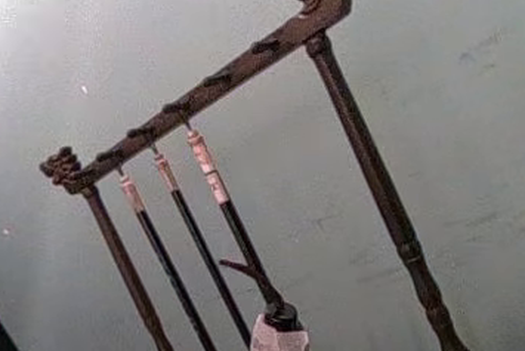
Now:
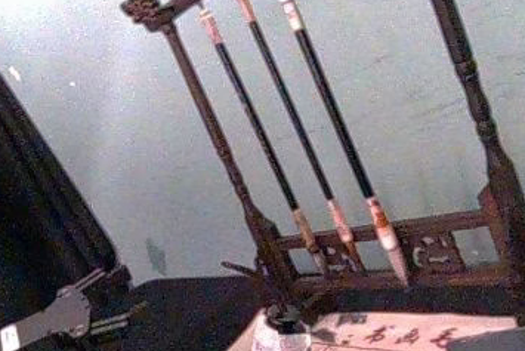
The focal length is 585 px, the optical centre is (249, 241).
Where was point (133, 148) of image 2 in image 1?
[69, 301]
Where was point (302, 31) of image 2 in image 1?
[227, 204]
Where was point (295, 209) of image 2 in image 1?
out of view
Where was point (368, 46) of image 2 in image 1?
[307, 207]
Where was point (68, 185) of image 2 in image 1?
[2, 336]
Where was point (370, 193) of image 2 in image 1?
out of view
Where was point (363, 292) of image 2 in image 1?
out of view
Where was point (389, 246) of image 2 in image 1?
out of view
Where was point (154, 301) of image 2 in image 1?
out of view
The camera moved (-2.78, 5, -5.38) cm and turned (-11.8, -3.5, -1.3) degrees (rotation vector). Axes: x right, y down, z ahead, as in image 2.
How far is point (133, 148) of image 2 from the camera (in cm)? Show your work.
Same point in image 1: (69, 301)
Lens distortion: small
With the camera's turn undone = (69, 301) rotated by (11.8, 3.5, 1.3) degrees = (107, 176)
Shift in y = 176 - 148 = 28 px
Pixels from centre = 176 - 241 = -65 px
Depth = (focal length × move down - pixels from centre × move ahead) / shift = (585 × 5 - (-65) × (-5.38)) / 28 = (2925 - 349.7) / 28 = 2575.3 / 28 = 92.0 cm
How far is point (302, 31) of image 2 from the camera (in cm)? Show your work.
Same point in image 1: (227, 204)
Lens distortion: small
With the camera's turn undone = (227, 204) rotated by (11.8, 3.5, 1.3) degrees = (265, 80)
Shift in y = 80 - 31 = 49 px
Pixels from centre = 80 - 241 = -161 px
Depth = (focal length × move down - pixels from centre × move ahead) / shift = (585 × 5 - (-161) × (-5.38)) / 49 = (2925 - 866.18) / 49 = 2058.82 / 49 = 42.0 cm
